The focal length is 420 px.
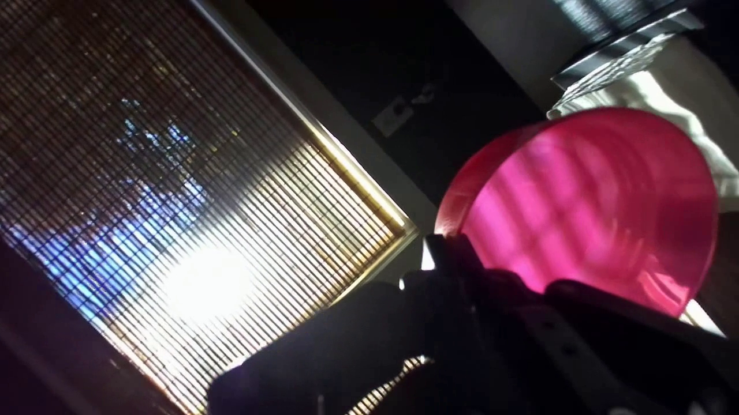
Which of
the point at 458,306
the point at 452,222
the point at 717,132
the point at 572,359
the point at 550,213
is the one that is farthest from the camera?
the point at 717,132

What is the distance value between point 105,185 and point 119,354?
19.00 inches

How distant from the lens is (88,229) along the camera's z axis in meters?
1.219

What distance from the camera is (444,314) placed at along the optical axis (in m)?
0.102

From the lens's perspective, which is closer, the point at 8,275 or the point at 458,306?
the point at 458,306

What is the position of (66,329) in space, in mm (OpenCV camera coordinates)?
(-840, 327, 1163)

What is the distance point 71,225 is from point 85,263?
0.388ft

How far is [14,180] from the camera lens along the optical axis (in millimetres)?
1197

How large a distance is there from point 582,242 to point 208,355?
4.115ft

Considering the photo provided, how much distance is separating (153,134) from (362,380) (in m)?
1.314

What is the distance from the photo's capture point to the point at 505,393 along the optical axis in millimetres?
80

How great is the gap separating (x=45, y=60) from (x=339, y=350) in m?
1.515

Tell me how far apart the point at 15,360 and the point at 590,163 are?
148.0cm

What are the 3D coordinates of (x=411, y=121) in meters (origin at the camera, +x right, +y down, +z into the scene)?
(0.121, -0.277, 1.320)

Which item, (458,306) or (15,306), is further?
(15,306)

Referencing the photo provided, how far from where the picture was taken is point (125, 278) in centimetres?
122.5

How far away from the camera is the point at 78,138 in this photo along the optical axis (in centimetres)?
121.6

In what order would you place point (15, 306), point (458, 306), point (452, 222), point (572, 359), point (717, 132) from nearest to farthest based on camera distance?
point (572, 359)
point (458, 306)
point (452, 222)
point (717, 132)
point (15, 306)

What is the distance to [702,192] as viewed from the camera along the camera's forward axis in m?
0.174

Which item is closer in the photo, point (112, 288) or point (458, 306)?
point (458, 306)

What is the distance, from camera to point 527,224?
0.210 meters

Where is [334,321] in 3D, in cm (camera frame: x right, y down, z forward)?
(-1.0, 2.8, 10.6)

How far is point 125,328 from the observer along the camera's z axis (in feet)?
3.999
